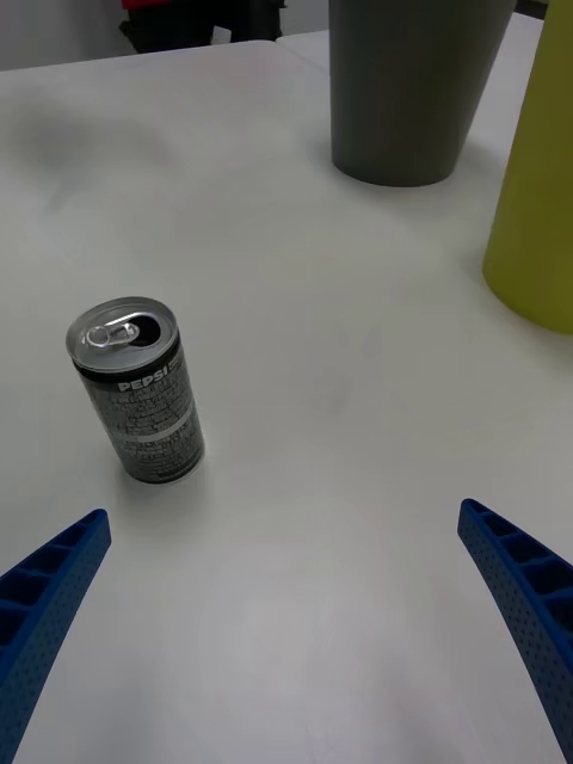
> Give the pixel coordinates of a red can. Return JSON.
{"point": null}
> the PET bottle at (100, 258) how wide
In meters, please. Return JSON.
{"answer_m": null}
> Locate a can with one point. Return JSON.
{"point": [137, 393]}
